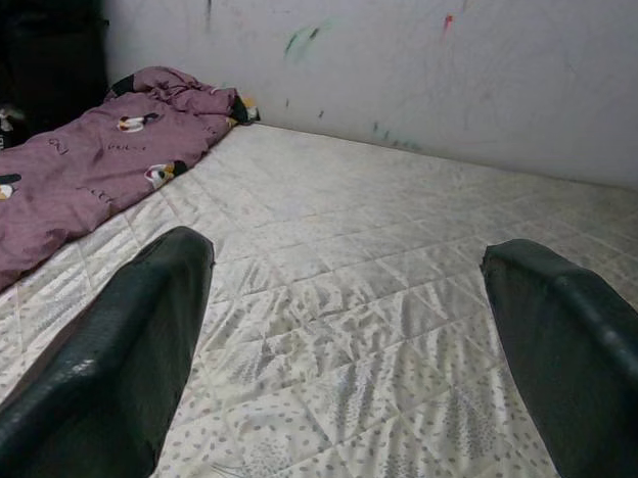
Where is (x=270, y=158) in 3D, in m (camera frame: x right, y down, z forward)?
(-0.137, -0.224, 1.159)

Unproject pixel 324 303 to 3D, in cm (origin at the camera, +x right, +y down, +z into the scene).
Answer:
(0.8, 10.6, 67.9)

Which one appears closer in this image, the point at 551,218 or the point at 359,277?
the point at 359,277

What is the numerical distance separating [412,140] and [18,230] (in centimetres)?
106.6

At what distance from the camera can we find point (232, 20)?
128.0cm

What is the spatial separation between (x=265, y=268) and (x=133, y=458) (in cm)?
67.7

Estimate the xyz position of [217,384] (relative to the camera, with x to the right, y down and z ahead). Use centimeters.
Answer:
(-12.9, 18.4, 52.7)

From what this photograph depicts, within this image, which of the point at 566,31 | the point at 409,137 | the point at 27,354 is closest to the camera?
the point at 27,354

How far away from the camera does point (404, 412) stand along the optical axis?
0.525 meters

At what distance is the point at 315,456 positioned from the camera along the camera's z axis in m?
0.465

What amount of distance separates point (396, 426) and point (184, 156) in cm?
81.9

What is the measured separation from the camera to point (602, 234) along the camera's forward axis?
0.998m

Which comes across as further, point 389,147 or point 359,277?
point 389,147

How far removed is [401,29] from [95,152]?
0.893m

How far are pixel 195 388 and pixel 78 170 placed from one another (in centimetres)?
65.6

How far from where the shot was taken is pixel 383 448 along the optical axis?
48.2cm

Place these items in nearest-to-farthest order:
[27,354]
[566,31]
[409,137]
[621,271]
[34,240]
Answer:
[27,354] → [34,240] → [621,271] → [566,31] → [409,137]

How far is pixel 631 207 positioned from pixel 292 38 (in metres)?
1.077

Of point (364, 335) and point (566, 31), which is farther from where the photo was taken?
point (566, 31)

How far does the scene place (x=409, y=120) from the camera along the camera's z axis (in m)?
1.304

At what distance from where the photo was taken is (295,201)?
3.151ft

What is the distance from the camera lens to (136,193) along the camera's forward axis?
88.6cm

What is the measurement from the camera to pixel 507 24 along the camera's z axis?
1124 millimetres
